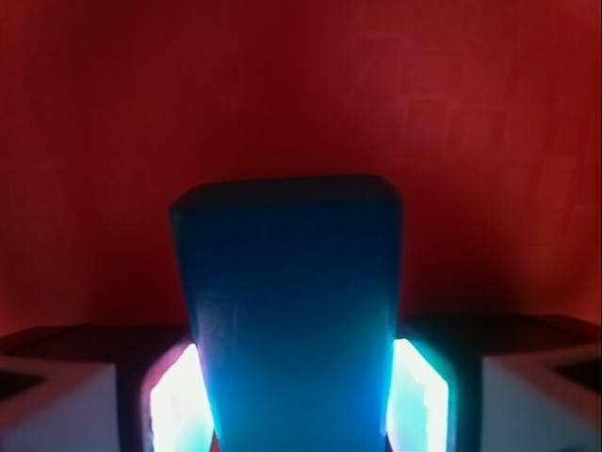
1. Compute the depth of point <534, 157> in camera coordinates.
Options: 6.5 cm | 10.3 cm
6.5 cm
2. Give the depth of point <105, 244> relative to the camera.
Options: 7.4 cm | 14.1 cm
7.4 cm
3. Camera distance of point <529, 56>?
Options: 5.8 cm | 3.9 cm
5.8 cm
